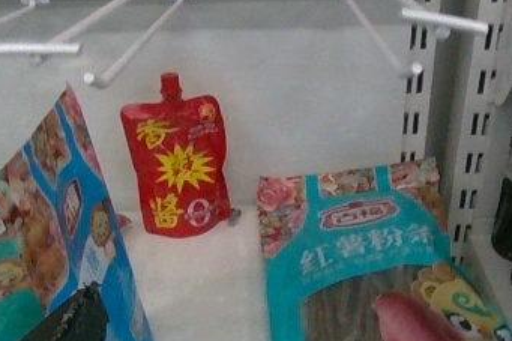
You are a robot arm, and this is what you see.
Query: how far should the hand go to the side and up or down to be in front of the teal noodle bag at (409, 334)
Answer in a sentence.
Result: To aim the arm at the teal noodle bag at (409, 334), jog it 7.9 cm to the right and 25.5 cm down.
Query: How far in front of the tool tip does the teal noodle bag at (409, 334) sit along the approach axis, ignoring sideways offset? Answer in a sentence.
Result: Measured along the approach axis, the fingertips are short of the teal noodle bag at (409, 334) by 24.7 cm.
